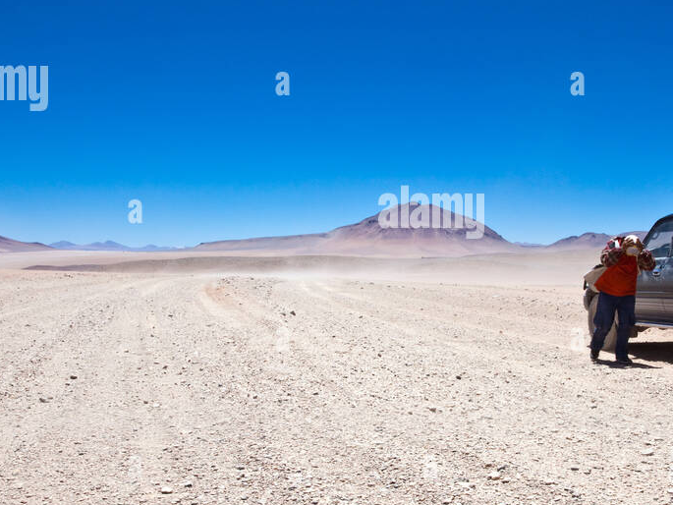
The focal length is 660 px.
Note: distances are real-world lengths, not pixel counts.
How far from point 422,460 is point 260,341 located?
645 cm

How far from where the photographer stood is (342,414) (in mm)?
5729

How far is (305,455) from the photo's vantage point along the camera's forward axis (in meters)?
4.57

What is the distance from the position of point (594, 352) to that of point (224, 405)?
16.4 feet

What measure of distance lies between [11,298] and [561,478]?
64.3ft

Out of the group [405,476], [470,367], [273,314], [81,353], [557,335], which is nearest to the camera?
[405,476]

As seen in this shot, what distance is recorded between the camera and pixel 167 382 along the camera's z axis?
7.37 meters

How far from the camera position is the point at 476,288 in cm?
3252

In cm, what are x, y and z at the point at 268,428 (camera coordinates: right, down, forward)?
(-51, 139, 533)

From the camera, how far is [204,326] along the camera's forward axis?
12.6 meters

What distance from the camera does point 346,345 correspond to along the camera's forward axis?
1001 centimetres

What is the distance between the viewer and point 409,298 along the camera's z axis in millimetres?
22466

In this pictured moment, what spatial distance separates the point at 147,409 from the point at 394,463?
2756 millimetres

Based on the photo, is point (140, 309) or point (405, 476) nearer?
point (405, 476)

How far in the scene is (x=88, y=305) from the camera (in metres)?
17.6

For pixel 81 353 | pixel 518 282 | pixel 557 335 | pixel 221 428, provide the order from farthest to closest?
pixel 518 282 → pixel 557 335 → pixel 81 353 → pixel 221 428

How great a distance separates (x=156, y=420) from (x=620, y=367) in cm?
551

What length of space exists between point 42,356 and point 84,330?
2.87 metres

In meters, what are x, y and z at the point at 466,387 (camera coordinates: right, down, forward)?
(1.36, 1.41, 6.74)

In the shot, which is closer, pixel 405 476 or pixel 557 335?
pixel 405 476

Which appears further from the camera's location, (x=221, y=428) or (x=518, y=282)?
(x=518, y=282)

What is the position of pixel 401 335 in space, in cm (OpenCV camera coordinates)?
(114, 144, 1136)

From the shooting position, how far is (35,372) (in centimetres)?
808
